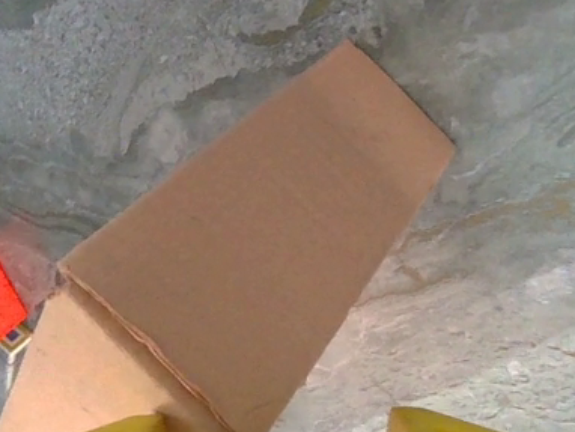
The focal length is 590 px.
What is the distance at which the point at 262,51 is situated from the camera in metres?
0.169

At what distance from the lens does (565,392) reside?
183 mm

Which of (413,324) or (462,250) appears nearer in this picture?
(462,250)

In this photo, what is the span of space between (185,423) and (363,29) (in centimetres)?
10.6

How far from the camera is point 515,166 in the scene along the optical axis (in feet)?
0.494

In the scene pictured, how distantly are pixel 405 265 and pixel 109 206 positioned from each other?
0.133 m

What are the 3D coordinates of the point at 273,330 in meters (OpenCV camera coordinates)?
(-0.002, 0.019, 0.097)

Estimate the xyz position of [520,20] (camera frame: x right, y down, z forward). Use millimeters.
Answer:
(51, -43, 131)

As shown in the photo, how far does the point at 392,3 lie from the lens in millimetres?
143

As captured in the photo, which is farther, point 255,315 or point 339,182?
point 339,182

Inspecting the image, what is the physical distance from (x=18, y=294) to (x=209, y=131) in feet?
0.732

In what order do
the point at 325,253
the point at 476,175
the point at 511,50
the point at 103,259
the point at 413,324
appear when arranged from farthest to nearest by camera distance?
the point at 413,324, the point at 476,175, the point at 511,50, the point at 325,253, the point at 103,259

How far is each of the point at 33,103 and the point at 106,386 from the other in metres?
0.179

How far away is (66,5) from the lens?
19.8 centimetres

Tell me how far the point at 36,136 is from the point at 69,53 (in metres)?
0.055

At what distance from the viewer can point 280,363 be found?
95 millimetres

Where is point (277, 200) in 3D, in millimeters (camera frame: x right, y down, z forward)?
(-2, -3, 110)

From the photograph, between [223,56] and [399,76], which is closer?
[399,76]

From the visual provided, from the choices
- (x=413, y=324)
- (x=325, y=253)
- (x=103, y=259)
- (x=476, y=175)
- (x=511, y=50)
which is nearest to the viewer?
(x=103, y=259)

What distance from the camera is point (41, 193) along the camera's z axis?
276mm

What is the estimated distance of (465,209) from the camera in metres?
0.165

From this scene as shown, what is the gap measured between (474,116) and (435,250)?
46mm

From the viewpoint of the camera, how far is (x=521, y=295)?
172mm
